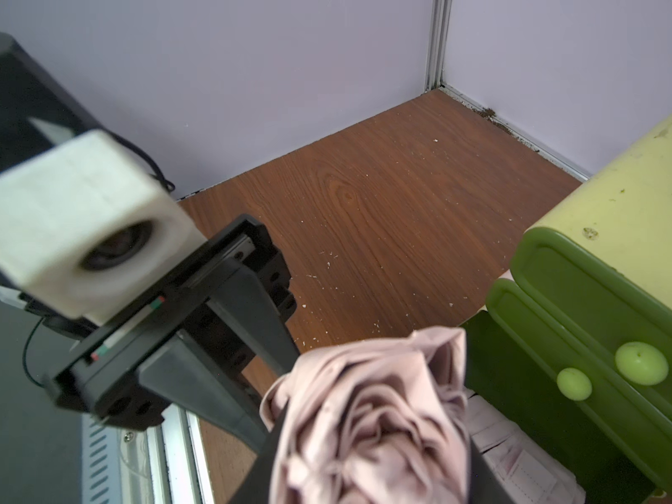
Operator: So how far away from us is point (x=281, y=150) in this picture? [m] Number only.
Robot: 0.669
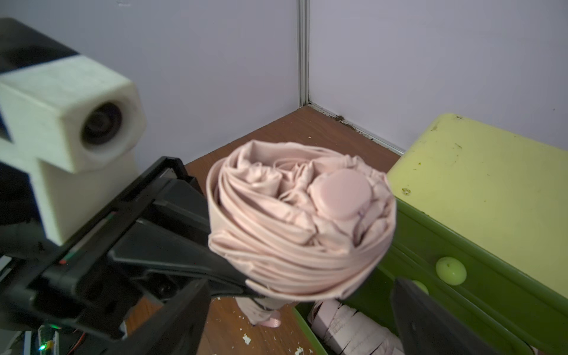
Operator: So how far away from us is point (x=95, y=279) in this picture? [m] Number only.
Robot: 0.096
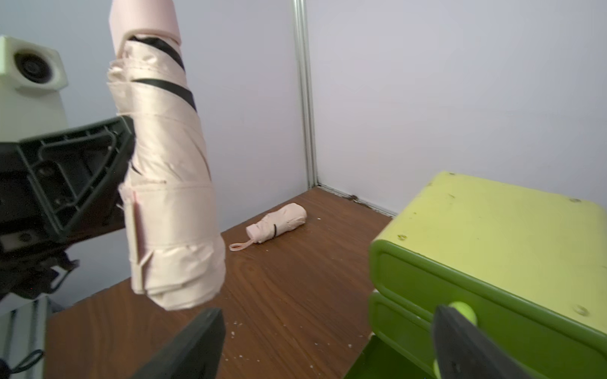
Operator: So how far away from us is point (x=593, y=140) in this picture? [m] Number only.
Robot: 0.379
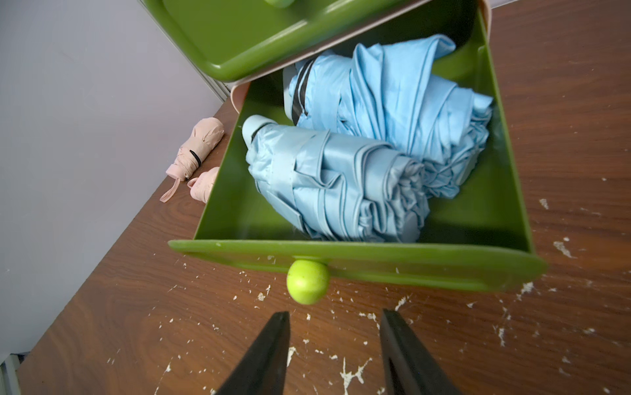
Operator: So how far away from us is point (x=215, y=13) in this picture? [m] Number only.
Robot: 0.129
